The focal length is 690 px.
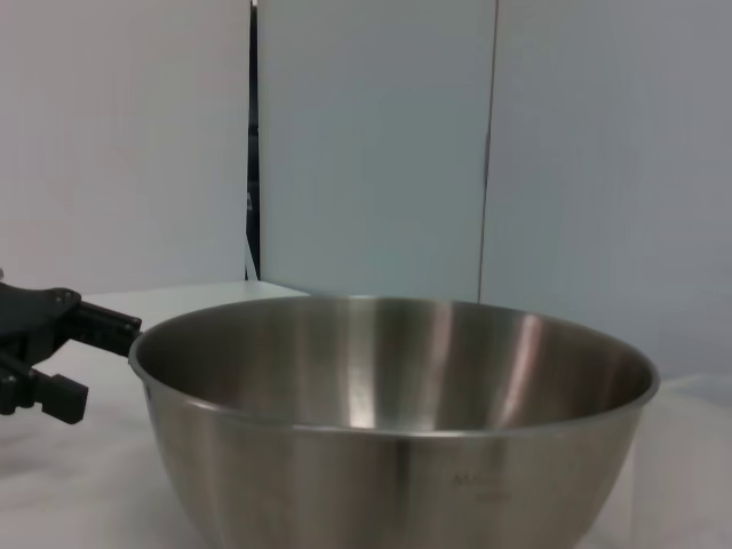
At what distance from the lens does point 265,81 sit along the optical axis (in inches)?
35.61

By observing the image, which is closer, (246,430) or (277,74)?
(246,430)

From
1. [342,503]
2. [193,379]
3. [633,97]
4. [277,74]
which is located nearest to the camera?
[342,503]

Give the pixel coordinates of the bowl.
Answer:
(395, 419)

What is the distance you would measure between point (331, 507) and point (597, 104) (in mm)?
466

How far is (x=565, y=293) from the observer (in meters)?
0.624

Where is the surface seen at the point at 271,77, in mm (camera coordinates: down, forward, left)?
(-256, 894, 131)

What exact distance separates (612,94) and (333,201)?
0.365 m

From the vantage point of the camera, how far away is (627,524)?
0.344 metres

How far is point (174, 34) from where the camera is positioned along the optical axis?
2.779 feet

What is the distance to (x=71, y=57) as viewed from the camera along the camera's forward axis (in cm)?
77.9

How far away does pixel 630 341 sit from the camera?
23.03 inches

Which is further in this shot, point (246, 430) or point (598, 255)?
point (598, 255)

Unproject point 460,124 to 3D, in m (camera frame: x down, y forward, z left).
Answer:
(-0.149, 0.680, -0.085)

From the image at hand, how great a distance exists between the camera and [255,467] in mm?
215

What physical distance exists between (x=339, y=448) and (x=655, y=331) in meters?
0.436

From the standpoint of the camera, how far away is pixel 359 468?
8.06 inches

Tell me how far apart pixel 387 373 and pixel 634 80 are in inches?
12.96
